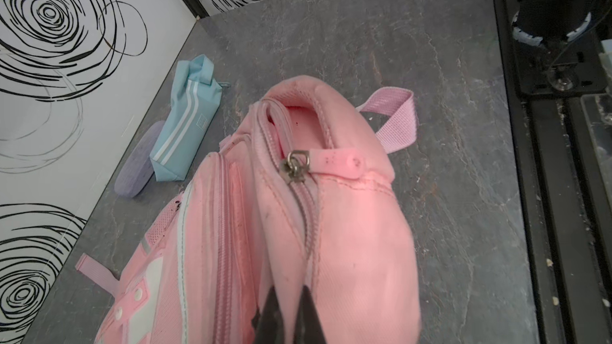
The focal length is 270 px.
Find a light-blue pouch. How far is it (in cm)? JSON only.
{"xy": [195, 89], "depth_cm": 51.4}
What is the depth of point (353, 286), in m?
0.101
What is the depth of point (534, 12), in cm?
30.2
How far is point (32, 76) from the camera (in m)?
0.510
